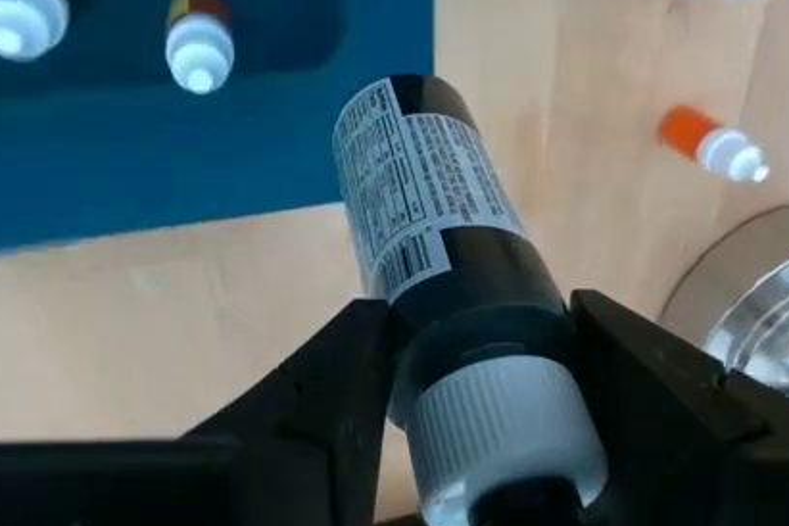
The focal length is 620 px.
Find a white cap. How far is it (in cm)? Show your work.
Location: (500, 425)
Opposite edges: (415, 470), (589, 415)
Apparent size = √((589 - 415)² + (470 - 415)²) = 182 px
Actual size ≈ 2.4 cm
Distance = focal length × actual size / apparent size = 620 × 2.4 / 182 = 8.2 cm
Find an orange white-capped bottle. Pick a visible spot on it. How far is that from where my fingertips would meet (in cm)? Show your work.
Where the fingertips would meet: at (479, 314), depth ≈ 10.9 cm
Orange white-capped bottle: at (713, 144), depth ≈ 24.0 cm
Forward = object depth - fingertip depth = 24.0 - 10.9 = 13.1 cm
Right of the fingertips ≈ 10.4 cm
Down from the fingertips ≈ -4.3 cm
Straight-line distance = √(forward² + right² + down²) = √(13.1² + 10.4² + (-4.3)²) = 17.3 cm
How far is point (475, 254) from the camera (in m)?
0.099
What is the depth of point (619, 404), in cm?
8.3
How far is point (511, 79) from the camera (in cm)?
23.7
